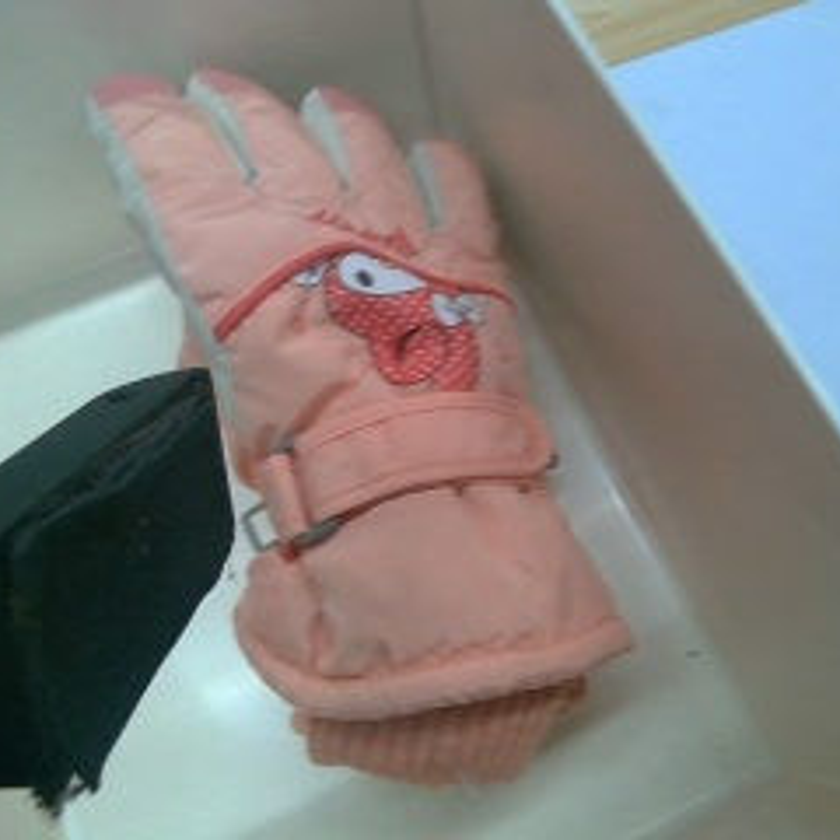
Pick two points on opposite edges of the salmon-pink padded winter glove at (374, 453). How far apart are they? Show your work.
Physical size ≈ 20.6 cm
Edge pixels: (254, 84), (481, 779)
Apparent size = √((481 - 254)² + (779 - 84)²) = 731 px
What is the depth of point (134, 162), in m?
0.207
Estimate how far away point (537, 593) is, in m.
0.173
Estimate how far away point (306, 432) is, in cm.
17.7
